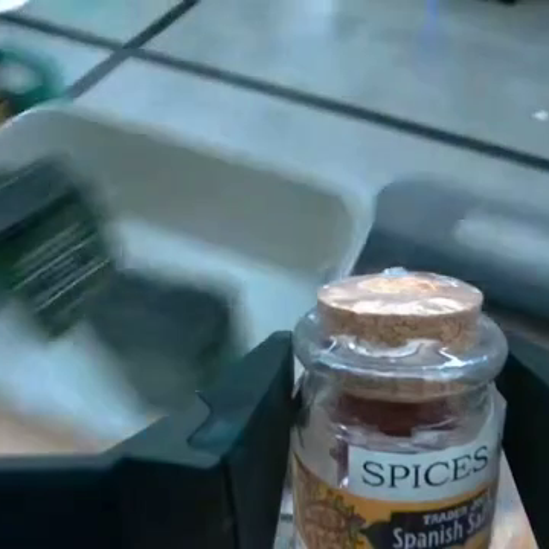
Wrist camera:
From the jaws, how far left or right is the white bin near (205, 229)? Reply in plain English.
Relative to the jaws, the side-to-side position of the white bin is 0.097 meters left.
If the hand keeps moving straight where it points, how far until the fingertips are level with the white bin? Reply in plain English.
For the fingertips to be even with the white bin, the arm must advance 0.201 meters.
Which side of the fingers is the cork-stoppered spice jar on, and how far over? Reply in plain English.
For the fingers to line up with the cork-stoppered spice jar, the hand should shift 0.004 meters left.
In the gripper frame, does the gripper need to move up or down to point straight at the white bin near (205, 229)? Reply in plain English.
In the tool frame, pointing straight at the white bin near (205, 229) requires the gripper to move down.
